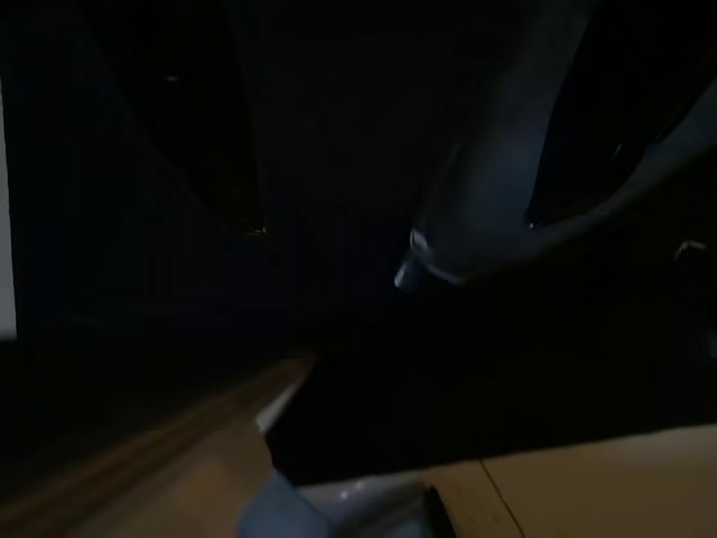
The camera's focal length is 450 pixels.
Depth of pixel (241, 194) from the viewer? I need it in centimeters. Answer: approximately 8.9 centimeters
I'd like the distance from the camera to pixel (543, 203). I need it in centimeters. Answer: approximately 9.9 centimeters
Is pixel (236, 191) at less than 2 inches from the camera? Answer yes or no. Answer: no
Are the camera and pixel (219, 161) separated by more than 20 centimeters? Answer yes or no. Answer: no
